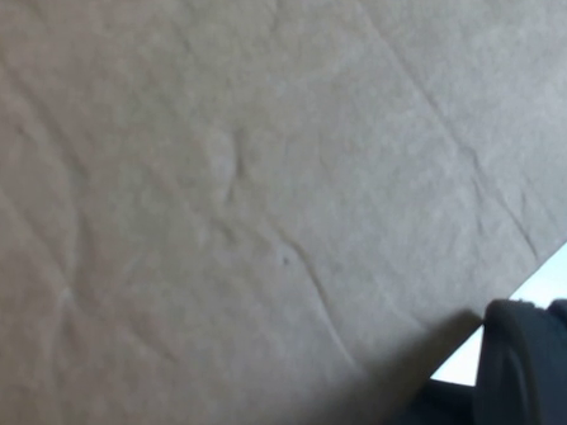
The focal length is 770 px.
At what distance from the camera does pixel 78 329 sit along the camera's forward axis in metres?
0.06

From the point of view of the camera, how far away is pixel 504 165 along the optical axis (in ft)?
0.30

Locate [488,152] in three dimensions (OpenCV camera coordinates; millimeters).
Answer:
(24, -7, 91)

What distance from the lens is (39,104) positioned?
67 millimetres

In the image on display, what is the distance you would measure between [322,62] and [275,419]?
1.49 inches

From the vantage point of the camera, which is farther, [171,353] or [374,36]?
[374,36]

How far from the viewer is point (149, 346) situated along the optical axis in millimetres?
65

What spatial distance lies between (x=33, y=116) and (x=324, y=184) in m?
0.03

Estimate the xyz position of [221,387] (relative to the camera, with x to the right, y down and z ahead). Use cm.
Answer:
(-0.5, 1.5, 6.8)

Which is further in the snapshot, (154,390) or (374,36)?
(374,36)

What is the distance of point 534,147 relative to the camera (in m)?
0.10

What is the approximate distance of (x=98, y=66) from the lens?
7.1 cm

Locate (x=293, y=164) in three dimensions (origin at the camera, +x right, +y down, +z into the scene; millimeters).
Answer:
(1, -5, 78)

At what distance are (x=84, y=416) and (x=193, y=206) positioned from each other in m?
0.02

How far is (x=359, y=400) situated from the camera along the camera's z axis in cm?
7.5

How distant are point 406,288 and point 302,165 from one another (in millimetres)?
17

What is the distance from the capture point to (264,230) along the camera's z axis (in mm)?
74

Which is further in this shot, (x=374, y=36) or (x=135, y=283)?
(x=374, y=36)

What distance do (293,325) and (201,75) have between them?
0.085 feet

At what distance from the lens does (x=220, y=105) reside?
0.08m
